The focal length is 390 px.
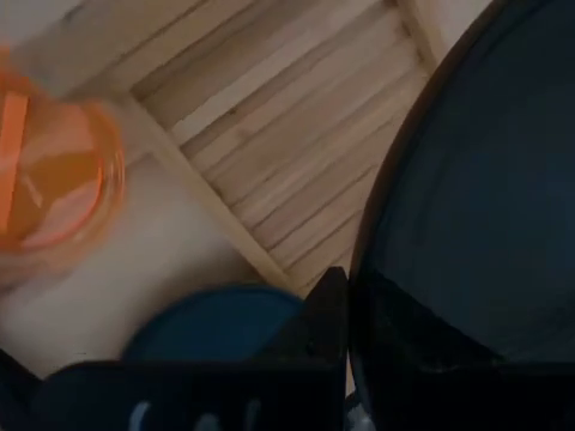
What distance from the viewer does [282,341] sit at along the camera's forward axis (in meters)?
0.064

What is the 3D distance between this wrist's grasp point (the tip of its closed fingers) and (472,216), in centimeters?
4.4

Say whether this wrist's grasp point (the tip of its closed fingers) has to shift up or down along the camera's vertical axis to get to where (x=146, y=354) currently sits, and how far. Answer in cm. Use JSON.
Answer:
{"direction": "down", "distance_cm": 9.7}

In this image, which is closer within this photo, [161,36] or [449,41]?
[161,36]

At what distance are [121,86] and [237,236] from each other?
14.2cm

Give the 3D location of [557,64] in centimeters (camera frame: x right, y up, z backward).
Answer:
(7.7, 4.3, -10.4)

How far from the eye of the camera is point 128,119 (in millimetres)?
290

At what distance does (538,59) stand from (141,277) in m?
0.315

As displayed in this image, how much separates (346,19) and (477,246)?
0.260 metres

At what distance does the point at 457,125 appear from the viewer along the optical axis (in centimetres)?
10.2

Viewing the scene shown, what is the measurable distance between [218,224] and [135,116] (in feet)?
0.338

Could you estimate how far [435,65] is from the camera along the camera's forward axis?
345mm

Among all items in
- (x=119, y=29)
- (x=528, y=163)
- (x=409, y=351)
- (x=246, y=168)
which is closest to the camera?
(x=409, y=351)

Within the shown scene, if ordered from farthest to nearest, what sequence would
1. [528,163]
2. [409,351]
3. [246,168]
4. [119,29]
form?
[246,168]
[119,29]
[528,163]
[409,351]

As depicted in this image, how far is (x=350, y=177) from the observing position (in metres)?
0.359

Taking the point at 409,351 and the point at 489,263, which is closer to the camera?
the point at 409,351

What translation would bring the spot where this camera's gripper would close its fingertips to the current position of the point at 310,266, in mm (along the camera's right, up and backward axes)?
(4, -29, -268)

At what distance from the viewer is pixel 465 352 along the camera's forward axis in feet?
0.193

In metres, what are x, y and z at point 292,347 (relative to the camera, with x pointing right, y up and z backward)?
(0.001, -0.021, -0.062)

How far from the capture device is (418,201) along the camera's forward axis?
0.353ft

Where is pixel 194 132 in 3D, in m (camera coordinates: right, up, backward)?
(-0.071, 0.064, -0.306)

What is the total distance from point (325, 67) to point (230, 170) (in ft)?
0.382

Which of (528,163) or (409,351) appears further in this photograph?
(528,163)

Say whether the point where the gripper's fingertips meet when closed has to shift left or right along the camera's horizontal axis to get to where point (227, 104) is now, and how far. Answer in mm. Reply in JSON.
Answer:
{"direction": "left", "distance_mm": 66}

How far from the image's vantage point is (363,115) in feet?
1.131

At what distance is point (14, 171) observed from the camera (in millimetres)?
285

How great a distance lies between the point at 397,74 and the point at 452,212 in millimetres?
266
